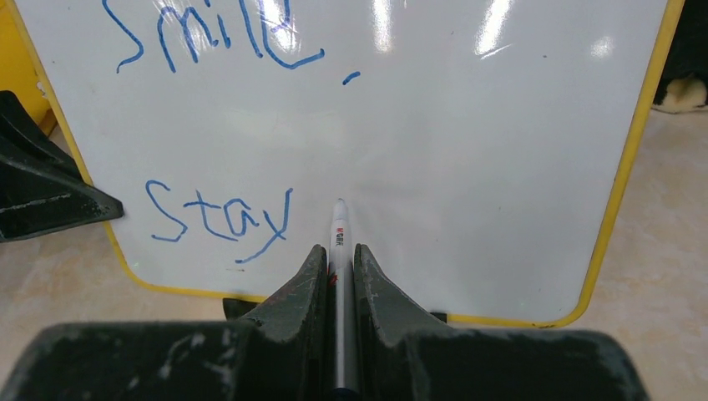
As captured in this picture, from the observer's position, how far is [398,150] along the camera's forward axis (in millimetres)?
214

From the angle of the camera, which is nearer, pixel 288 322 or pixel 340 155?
pixel 288 322

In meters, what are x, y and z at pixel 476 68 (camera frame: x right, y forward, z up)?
(0.063, 0.184, 0.069)

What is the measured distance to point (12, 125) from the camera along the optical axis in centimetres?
26.2

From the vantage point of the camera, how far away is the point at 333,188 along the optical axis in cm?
23.3

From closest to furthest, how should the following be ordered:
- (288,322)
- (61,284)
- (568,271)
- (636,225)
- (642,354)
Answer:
(288,322)
(568,271)
(642,354)
(636,225)
(61,284)

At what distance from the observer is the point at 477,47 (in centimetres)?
17.9

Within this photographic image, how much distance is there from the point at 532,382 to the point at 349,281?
0.089m

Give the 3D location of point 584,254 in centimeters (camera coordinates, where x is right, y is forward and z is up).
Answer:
(14.5, 22.6, -3.2)

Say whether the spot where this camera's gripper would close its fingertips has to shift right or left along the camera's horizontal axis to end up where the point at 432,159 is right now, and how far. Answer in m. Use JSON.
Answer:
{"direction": "right", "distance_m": 0.050}

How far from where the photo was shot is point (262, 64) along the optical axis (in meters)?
0.203

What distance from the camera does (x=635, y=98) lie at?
177 mm

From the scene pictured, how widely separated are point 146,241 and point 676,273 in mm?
413

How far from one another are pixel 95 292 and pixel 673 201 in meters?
0.517

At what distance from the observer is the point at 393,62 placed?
0.624 ft

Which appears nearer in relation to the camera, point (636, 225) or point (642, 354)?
point (642, 354)

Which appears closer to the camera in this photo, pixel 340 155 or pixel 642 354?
pixel 340 155

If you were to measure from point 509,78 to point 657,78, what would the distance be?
0.066m

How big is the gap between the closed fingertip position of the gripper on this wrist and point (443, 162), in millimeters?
97

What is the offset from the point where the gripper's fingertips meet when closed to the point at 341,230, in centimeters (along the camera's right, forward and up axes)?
(-0.2, 1.7, 0.8)

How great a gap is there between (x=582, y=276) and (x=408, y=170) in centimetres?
13.5

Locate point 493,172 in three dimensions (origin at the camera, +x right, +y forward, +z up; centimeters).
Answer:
(8.1, 21.1, 1.8)

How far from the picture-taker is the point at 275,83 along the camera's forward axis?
0.207m

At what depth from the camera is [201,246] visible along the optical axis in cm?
27.4

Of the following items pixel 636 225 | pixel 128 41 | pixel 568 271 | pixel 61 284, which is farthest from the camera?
pixel 61 284

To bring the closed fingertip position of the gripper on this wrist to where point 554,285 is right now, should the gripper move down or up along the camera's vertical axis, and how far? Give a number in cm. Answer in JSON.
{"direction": "down", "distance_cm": 3.4}

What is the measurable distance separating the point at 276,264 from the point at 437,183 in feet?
0.436
